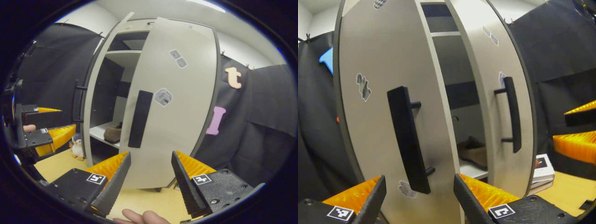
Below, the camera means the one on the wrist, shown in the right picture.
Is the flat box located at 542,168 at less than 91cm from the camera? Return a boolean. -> True
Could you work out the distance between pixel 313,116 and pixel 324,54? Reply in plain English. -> Close to 45.3cm.
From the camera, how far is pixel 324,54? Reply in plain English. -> 60.1cm from the camera.
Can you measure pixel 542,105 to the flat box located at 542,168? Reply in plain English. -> Around 104.7cm, point to point.
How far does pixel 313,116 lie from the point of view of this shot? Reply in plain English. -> Roughly 55.9cm.
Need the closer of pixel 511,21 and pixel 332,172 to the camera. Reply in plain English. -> Pixel 332,172 is nearer.
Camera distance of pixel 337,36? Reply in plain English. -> Maybe 24.0cm.
